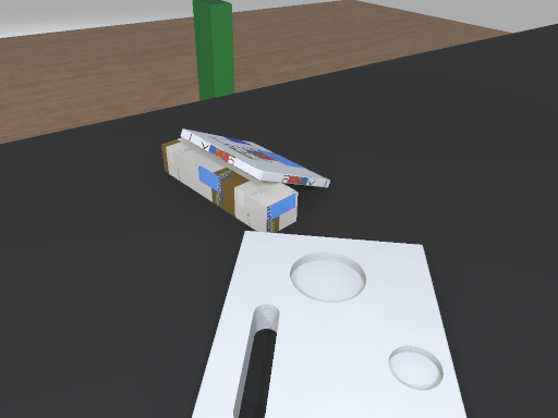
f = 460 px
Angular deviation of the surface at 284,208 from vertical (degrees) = 0°
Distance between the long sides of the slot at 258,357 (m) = 0.014m
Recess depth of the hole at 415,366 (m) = 0.004m
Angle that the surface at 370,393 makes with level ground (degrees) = 0°
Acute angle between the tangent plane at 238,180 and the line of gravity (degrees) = 90°
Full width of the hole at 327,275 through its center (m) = 0.044m
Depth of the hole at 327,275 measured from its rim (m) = 0.006m
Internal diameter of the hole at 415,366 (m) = 0.025m
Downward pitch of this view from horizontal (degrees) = 33°
